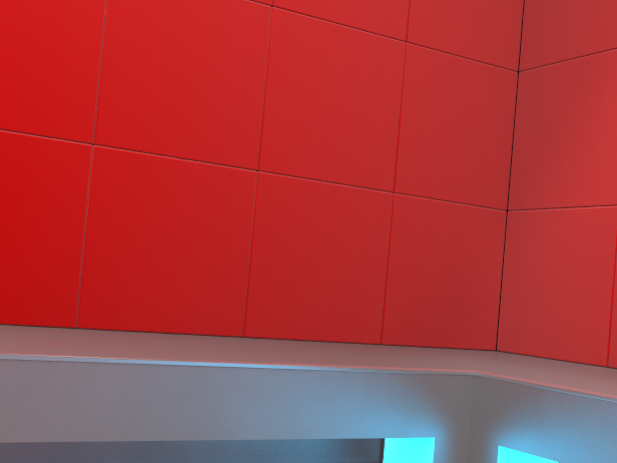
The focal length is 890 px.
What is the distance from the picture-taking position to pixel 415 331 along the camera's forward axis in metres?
2.96

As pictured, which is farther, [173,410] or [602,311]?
[602,311]

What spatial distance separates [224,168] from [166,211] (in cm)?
22

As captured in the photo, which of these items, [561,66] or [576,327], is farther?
[561,66]

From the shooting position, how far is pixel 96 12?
2.43 metres

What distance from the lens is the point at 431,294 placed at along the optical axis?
2991 mm

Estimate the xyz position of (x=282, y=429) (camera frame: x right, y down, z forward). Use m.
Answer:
(-0.05, 0.40, 1.79)

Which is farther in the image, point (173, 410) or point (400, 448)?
point (400, 448)

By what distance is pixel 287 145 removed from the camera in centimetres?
272

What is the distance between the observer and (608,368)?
8.79 feet

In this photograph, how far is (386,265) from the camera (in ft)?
9.52

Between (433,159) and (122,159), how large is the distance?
108 cm

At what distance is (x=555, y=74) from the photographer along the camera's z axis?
3.04 meters

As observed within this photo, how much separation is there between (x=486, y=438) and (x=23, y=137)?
4.56 ft

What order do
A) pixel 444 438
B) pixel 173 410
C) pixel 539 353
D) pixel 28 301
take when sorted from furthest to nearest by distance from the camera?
1. pixel 539 353
2. pixel 28 301
3. pixel 444 438
4. pixel 173 410

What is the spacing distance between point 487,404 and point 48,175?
127 centimetres

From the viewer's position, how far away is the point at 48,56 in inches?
93.2

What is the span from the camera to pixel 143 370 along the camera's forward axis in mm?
1649

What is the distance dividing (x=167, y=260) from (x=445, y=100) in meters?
1.13

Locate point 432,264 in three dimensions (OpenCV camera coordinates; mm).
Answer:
(418, 111, 2996)

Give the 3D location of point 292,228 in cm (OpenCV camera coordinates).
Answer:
(-5, -1, 273)

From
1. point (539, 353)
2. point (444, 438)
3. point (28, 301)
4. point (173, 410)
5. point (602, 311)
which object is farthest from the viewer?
point (539, 353)

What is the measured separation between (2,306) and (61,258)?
196 millimetres
